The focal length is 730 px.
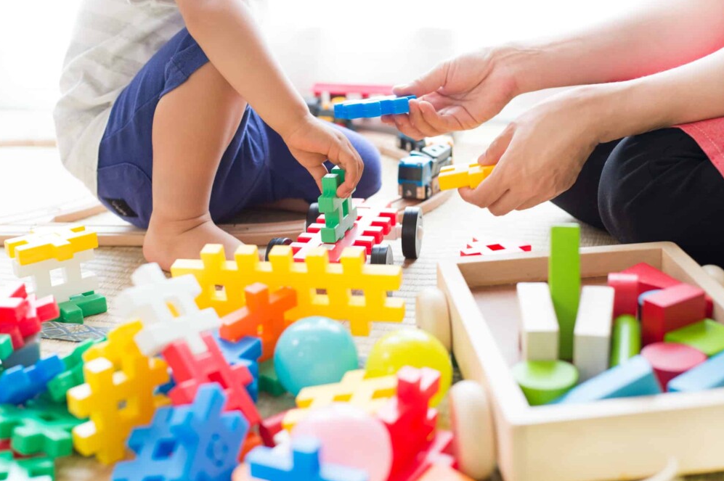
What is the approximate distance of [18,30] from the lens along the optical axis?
6.75ft

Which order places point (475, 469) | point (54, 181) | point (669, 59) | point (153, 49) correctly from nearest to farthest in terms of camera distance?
1. point (475, 469)
2. point (669, 59)
3. point (153, 49)
4. point (54, 181)

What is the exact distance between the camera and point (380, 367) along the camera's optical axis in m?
0.62

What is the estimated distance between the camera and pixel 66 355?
734mm

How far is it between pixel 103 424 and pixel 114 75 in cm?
71

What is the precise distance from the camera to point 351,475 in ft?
1.51

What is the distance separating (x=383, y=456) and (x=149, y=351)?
0.20 metres

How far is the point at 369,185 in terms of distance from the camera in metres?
1.21

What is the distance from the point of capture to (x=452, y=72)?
990 millimetres

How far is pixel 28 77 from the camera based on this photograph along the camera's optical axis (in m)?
2.10

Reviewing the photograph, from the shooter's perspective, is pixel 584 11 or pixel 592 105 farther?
pixel 584 11

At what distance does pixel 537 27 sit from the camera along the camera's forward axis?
5.35 ft

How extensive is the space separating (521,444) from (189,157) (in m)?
0.66

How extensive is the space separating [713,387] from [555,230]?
171 mm

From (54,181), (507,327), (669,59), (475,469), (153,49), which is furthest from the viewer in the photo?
(54,181)

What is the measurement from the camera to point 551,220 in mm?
1141

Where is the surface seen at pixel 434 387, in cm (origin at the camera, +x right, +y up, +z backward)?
(6, -11, -56)

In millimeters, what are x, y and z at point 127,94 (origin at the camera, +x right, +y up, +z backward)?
(-348, 216, -1089)

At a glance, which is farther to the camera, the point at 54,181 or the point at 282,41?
the point at 282,41

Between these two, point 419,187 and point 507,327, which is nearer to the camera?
point 507,327

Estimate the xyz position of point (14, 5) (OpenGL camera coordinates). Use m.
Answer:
(-0.96, 0.65, -2.03)

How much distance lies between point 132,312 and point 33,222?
689 mm

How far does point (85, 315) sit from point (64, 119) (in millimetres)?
417
